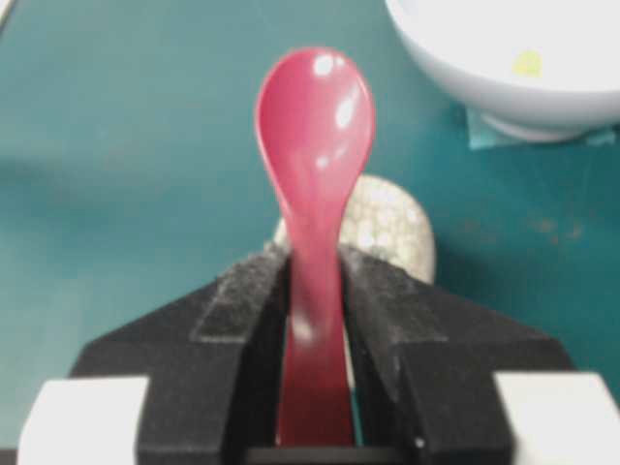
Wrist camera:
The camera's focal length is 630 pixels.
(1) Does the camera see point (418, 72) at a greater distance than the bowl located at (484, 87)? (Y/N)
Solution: Y
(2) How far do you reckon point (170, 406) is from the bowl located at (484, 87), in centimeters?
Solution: About 19.1 centimeters.
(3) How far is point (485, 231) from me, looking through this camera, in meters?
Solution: About 0.273 meters from the camera.
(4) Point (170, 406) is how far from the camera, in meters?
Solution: 0.076 meters.
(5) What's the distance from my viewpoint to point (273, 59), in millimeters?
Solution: Point (273, 59) sits about 369 millimeters away.
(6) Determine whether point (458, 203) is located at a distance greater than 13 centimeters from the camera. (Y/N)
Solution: Y
